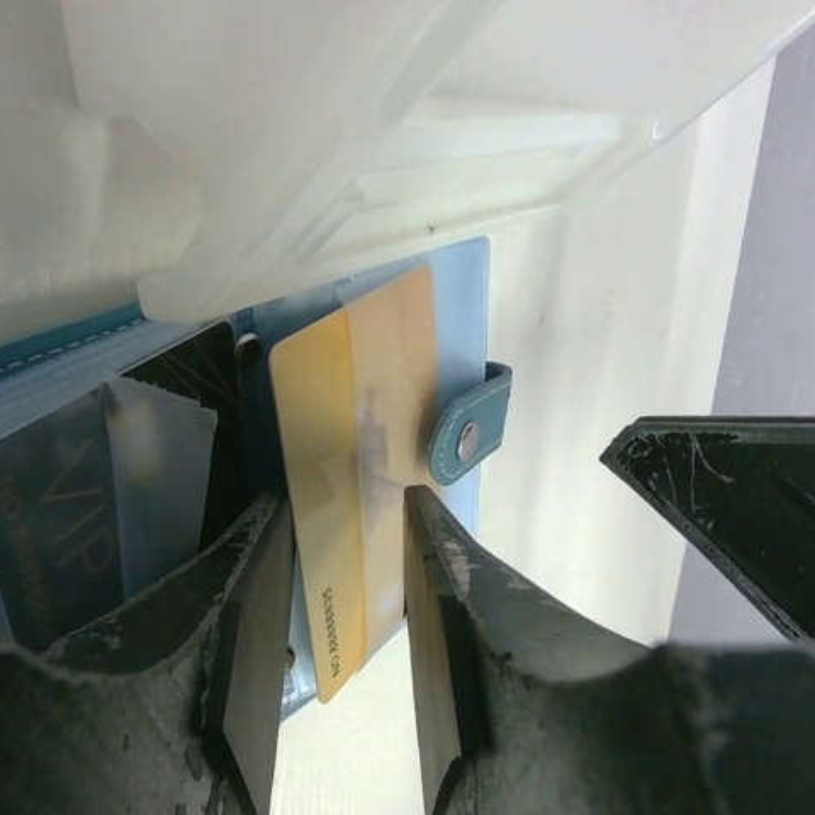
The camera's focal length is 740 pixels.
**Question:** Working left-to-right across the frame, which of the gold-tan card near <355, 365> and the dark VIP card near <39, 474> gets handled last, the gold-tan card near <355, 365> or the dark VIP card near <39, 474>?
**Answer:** the gold-tan card

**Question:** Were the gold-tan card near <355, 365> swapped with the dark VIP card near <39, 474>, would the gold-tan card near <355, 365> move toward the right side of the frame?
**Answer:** no

